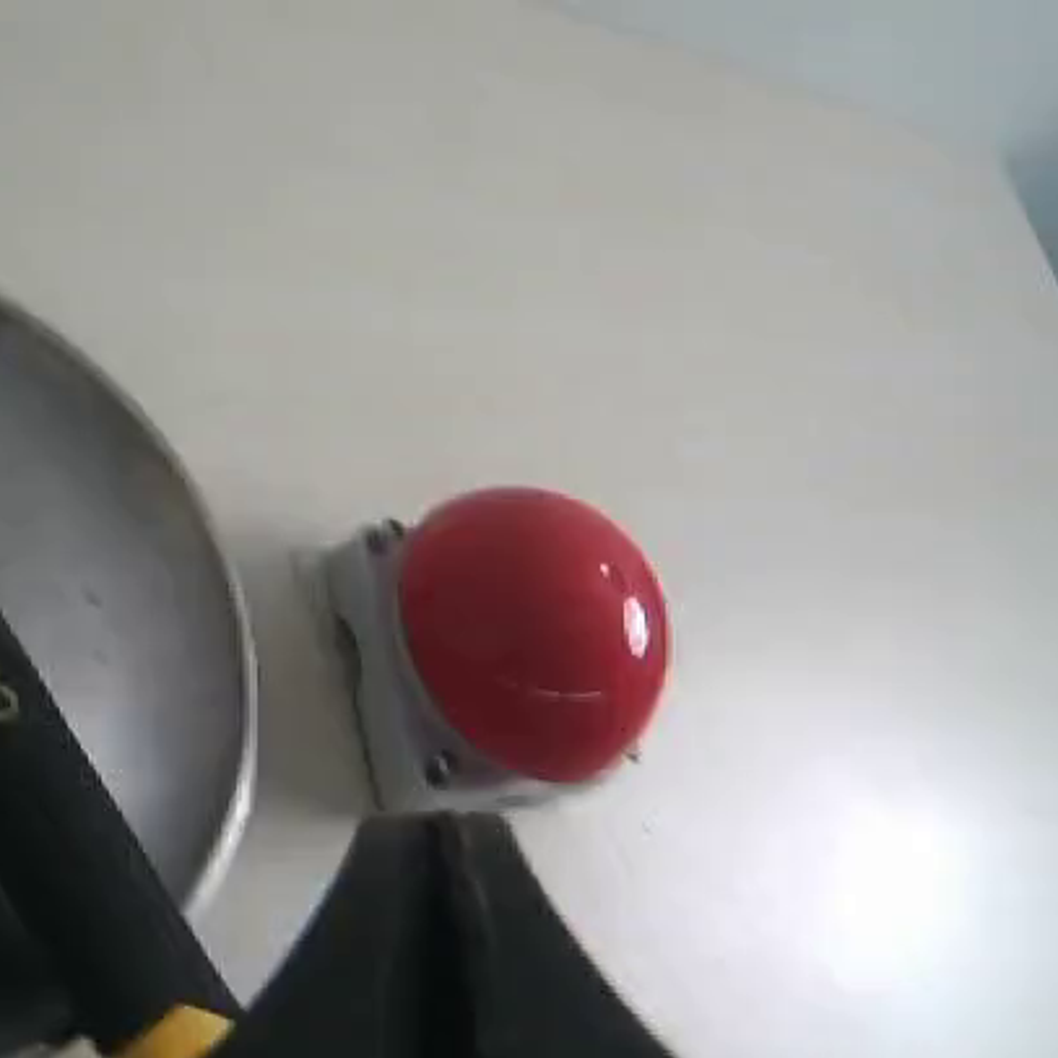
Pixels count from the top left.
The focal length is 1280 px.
How wide does the red button measure, in mm?
approx. 77 millimetres
